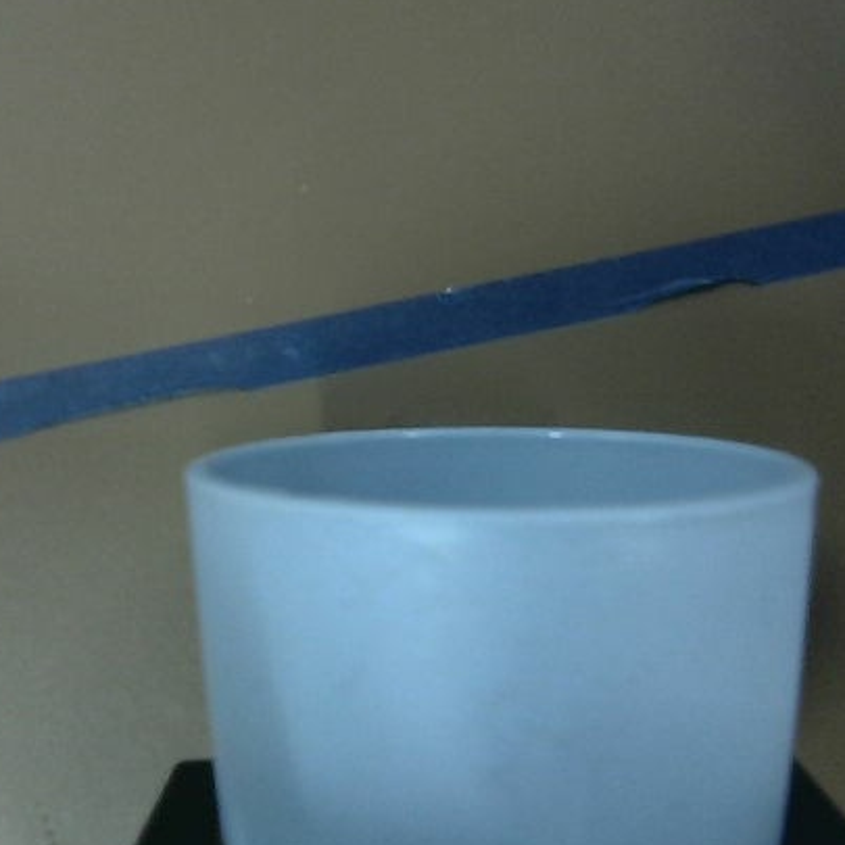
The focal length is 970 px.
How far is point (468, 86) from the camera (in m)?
0.165
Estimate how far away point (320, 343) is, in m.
0.165
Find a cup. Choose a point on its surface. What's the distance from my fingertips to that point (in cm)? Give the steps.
Where the fingertips would meet: pixel (479, 790), depth ≈ 16.0 cm
Cup: pixel (501, 652), depth ≈ 9.7 cm
Ahead = object depth − fingertip depth = 9.7 − 16.0 = -6.3 cm
Right of the fingertips ≈ -0.3 cm
Down from the fingertips ≈ -3.7 cm
Distance = √(ahead² + right² + down²) = √((-6.3)² + (-0.3)² + (-3.7)²) = 7.3 cm
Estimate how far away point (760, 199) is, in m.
0.168
